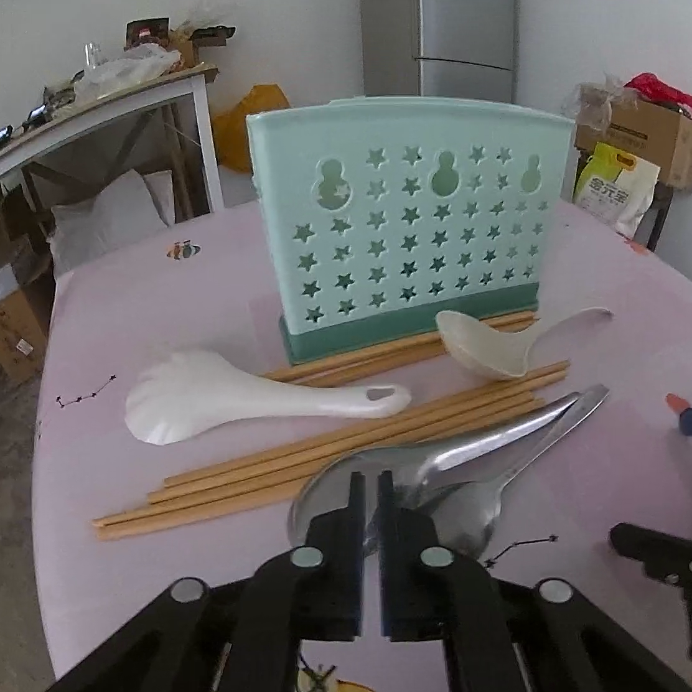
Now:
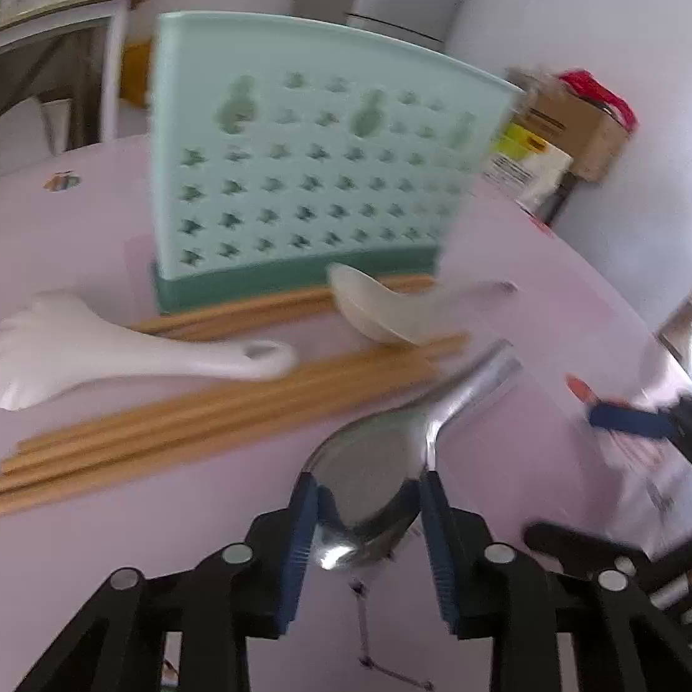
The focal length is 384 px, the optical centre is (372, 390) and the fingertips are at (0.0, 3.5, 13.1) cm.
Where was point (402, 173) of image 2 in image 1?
[487, 221]
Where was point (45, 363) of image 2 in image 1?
[187, 406]
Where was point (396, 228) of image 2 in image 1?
[492, 272]
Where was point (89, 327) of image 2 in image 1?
[225, 376]
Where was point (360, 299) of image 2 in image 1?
[464, 341]
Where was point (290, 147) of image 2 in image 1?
[385, 214]
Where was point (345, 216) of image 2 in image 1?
[444, 267]
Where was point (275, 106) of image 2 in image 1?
[363, 181]
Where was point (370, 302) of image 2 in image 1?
[474, 343]
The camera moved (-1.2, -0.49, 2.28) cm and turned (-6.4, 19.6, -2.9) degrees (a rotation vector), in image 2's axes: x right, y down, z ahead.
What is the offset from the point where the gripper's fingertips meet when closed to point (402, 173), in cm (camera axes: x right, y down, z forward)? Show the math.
Match in image 1: (487, 221)
Lens distortion: too large to triangulate
Depth by eye ≈ 17.7 cm
Right of the camera ≈ 1.6 cm
Down from the camera ≈ -11.3 cm
From the fingertips = (right, down, depth) - fingertips = (1.6, -11.3, 17.7) - (0.0, 3.5, 13.1) = (1.6, -14.8, 4.6) cm
Would the fingertips close on that exact spot? no
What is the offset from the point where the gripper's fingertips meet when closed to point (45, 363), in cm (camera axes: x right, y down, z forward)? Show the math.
Match in image 1: (187, 406)
Lens distortion: too large to triangulate
Depth by eye ≈ 11.9 cm
Right of the camera ≈ -14.0 cm
Down from the camera ≈ -1.2 cm
From the fingertips = (right, down, depth) - fingertips = (-14.0, -1.2, 11.9) - (0.0, 3.5, 13.1) = (-14.0, -4.7, -1.2) cm
Would the fingertips close on that exact spot? no
